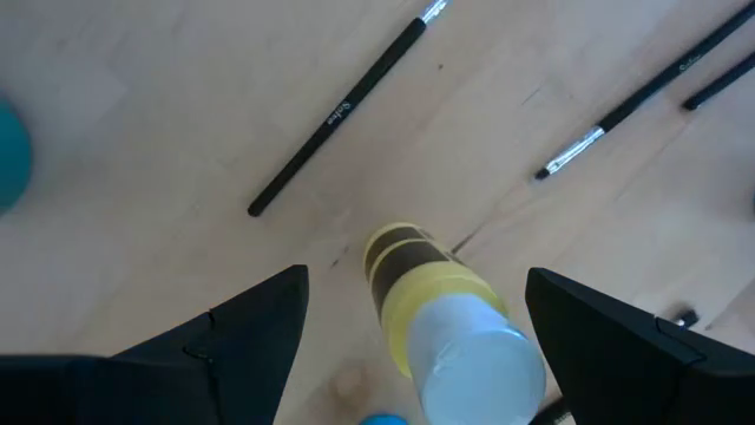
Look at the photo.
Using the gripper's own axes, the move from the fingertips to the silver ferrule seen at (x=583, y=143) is 0.08 metres right, 0.03 metres up and 0.08 metres forward.
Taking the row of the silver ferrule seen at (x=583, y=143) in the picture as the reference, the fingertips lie below it.
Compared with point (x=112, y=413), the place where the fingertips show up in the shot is higher.
